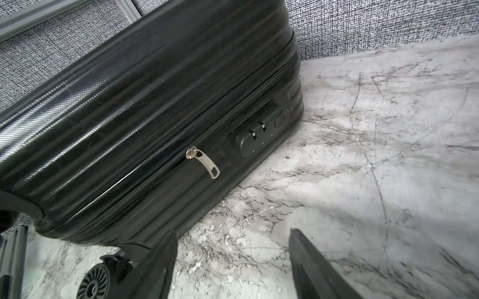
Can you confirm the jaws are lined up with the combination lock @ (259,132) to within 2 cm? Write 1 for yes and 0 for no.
0
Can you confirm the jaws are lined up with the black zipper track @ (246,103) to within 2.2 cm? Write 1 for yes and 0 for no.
0
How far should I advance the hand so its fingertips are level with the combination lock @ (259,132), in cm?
12.8 cm in the pointing direction.
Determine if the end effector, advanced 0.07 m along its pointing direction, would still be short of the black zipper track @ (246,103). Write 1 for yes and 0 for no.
1
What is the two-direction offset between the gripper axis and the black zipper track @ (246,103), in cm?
It's 1.2 cm right and 4.5 cm up.
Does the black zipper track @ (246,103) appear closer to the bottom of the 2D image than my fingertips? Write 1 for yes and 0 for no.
0.
